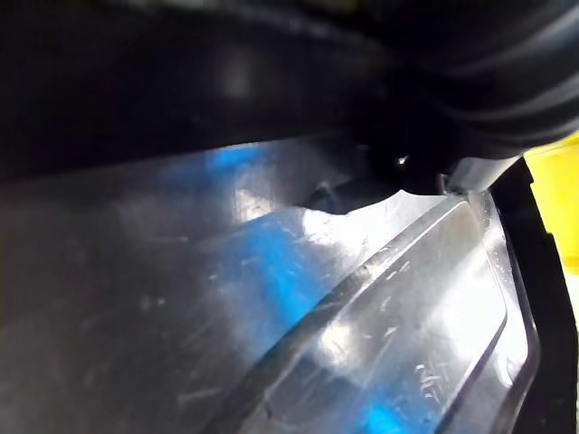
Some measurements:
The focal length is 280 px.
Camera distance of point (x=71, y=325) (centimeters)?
5.6
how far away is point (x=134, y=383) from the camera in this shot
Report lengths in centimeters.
6.2
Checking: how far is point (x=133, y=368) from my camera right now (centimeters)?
6.2
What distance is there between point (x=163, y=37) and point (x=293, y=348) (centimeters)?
7.7
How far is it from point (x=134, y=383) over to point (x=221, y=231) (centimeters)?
3.9
